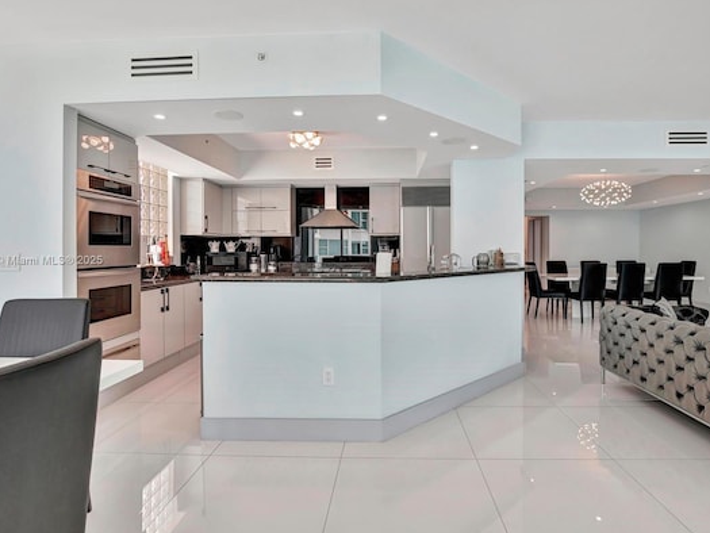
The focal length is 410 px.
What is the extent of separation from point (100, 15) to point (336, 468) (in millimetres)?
3074

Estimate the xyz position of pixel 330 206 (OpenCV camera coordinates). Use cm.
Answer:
(-38, -96, 655)

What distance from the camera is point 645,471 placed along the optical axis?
228 cm

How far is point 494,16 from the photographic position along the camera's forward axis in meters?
2.53

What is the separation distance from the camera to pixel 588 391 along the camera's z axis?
362cm

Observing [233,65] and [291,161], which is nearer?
[233,65]

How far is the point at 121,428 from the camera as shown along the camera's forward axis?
9.80 ft

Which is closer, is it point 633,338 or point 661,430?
point 661,430

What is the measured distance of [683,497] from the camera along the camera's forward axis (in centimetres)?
204

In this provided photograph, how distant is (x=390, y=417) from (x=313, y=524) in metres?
0.99

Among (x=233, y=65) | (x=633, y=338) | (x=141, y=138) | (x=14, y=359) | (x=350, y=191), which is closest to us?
(x=14, y=359)

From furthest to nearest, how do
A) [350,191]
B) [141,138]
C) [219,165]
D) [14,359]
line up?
[350,191] > [219,165] > [141,138] > [14,359]

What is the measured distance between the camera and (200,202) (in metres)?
5.82

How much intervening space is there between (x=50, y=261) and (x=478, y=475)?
3.19 meters

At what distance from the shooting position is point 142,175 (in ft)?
16.6

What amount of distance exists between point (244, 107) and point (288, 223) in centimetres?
351

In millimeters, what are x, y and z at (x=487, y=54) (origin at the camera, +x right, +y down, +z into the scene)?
(991, -1580, 3021)

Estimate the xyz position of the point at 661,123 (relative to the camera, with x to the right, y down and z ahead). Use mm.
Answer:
(3517, -1634, 4608)

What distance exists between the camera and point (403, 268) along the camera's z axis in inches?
242

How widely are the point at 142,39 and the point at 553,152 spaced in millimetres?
4168

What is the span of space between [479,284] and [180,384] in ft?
9.62

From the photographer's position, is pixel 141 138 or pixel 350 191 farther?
pixel 350 191

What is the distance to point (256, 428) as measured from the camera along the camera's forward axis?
2.73 metres
